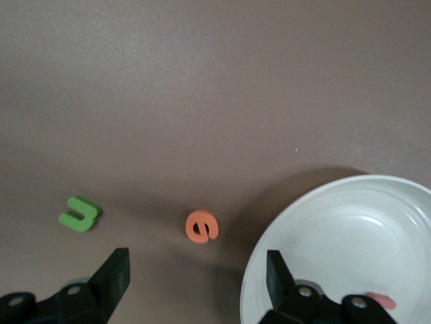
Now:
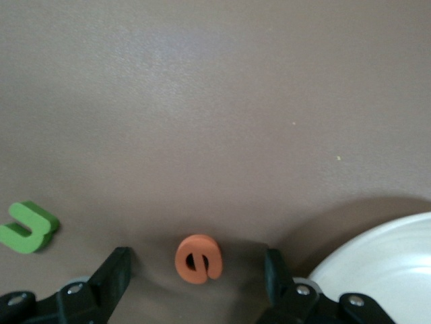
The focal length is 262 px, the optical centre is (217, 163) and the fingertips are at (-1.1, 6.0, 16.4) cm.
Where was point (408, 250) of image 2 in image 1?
[337, 204]
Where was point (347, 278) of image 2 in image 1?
[295, 228]
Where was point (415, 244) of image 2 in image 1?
[342, 199]
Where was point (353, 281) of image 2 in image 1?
[299, 230]
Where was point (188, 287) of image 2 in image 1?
[195, 246]
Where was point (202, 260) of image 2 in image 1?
[204, 227]
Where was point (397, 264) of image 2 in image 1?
[330, 214]
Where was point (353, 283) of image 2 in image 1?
[299, 231]
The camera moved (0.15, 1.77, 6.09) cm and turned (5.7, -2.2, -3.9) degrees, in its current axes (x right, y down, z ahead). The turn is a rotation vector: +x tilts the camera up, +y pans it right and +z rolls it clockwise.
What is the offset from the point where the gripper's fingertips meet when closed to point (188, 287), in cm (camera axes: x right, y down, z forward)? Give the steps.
In image 1: (195, 246)
Lens distortion: small, but the point shifts too little to triangulate reliably
Depth by eye ~ 15.0 cm
Right of the camera = (x - centre x) * depth / focal length = (188 - 217) * 15.0 / 262 = -1.7 cm
Down from the camera = (y - centre y) * depth / focal length = (287 - 163) * 15.0 / 262 = 7.1 cm
Offset = (right, down, depth) - fingertips = (-1.7, 7.1, 15.0) - (-1.1, 6.0, 16.4) = (-0.6, 1.1, -1.4) cm
Between the fingers? maybe
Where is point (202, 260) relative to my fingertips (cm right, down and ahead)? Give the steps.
In image 1: (204, 227)
Lens distortion: small
With the camera's turn undone = (204, 227) rotated by (-5.7, 2.2, 3.9) degrees = (208, 255)
Shift in x = 208 - 202 = 6 px, too small to triangulate
Depth by eye ~ 14.3 cm
Right of the camera = (x - centre x) * depth / focal length = (202 - 217) * 14.3 / 262 = -0.8 cm
Down from the camera = (y - centre y) * depth / focal length = (260 - 163) * 14.3 / 262 = 5.3 cm
Offset = (right, down, depth) - fingertips = (-0.8, 5.3, 14.3) - (-1.1, 6.0, 16.4) = (0.3, -0.7, -2.1) cm
Between the fingers? yes
